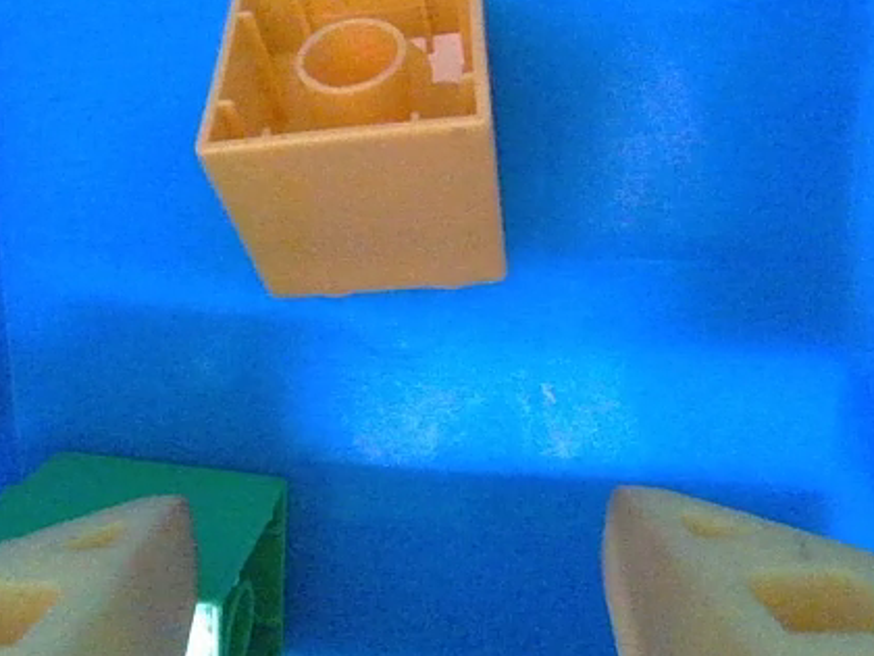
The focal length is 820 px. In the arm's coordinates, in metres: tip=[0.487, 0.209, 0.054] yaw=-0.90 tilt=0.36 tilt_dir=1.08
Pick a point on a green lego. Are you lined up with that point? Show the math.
Green lego: at (238, 509)
Where the gripper would land: (424, 448)
Gap right in the picture ≈ -0.025 m
Gap up in the picture ≈ -0.006 m
Picture right, in the arm's axes = (cos(yaw), sin(yaw)) = (cos(-0.90), sin(-0.90)) = (0.622, -0.783)
Picture up, in the arm's axes = (-sin(yaw), cos(yaw)) = (0.783, 0.622)
Move = gap right × picture right + gap up × picture up = -0.025 × (0.622, -0.783) + (-0.006) × (0.783, 0.622) = (-0.020, 0.016) m
Target = tip + move = (0.487, 0.209) + (-0.020, 0.016) = (0.467, 0.225) m
Length of the move = √((-0.020)² + 0.016²) = 0.026 m
Lined up (within 0.02 m)? 0.026 ≥ 0.02, so no
